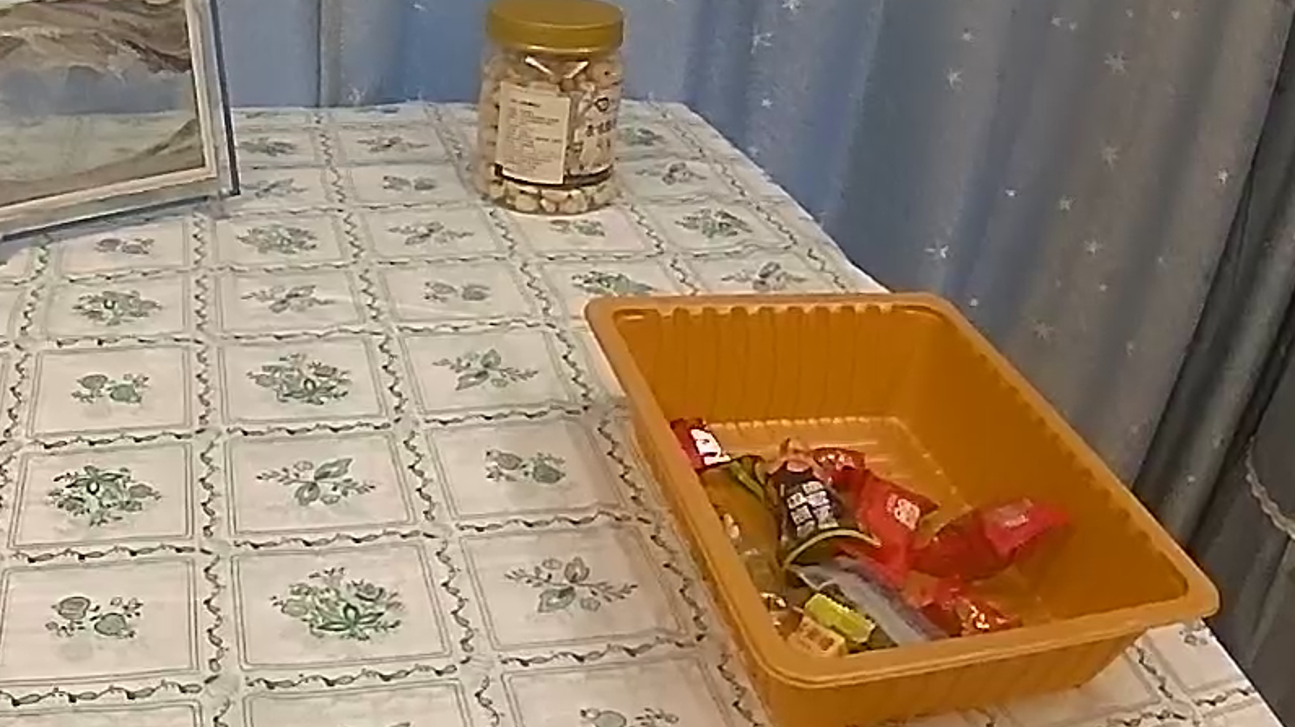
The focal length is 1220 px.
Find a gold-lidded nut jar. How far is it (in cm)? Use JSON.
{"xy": [550, 62], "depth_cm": 79.3}
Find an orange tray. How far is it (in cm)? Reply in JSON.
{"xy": [893, 378], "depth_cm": 64.9}
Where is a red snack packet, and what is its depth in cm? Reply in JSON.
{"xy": [985, 539], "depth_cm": 50.2}
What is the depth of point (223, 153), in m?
0.81
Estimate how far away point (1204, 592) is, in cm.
43.7
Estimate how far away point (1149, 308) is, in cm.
138.3
